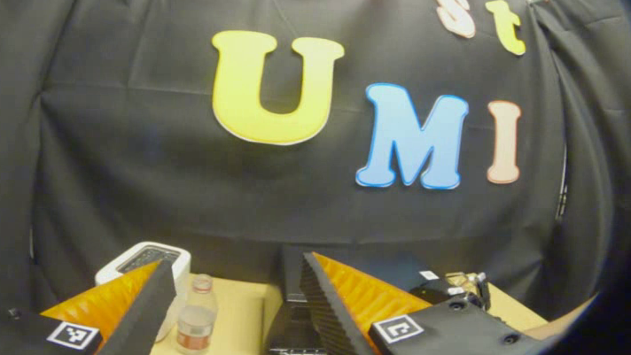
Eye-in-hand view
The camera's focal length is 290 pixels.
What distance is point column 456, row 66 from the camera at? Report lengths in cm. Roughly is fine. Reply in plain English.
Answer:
The camera is separated from point column 456, row 66 by 79 cm.
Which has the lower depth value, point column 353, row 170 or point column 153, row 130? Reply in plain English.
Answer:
Weighing point column 353, row 170 against point column 153, row 130 for camera distance, the nearer is point column 153, row 130.
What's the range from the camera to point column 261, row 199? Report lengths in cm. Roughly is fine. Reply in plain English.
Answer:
Seen from the camera, point column 261, row 199 lies at a depth of 72 cm.
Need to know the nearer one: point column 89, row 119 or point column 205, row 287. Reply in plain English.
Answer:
From the camera's viewpoint, the closer of point column 89, row 119 and point column 205, row 287 is point column 205, row 287.
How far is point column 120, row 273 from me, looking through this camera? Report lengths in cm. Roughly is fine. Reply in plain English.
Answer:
Measured from the camera, point column 120, row 273 is 38 cm away.
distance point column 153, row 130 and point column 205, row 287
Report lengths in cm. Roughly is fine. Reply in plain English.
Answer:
The distance of point column 153, row 130 from point column 205, row 287 is about 48 cm.
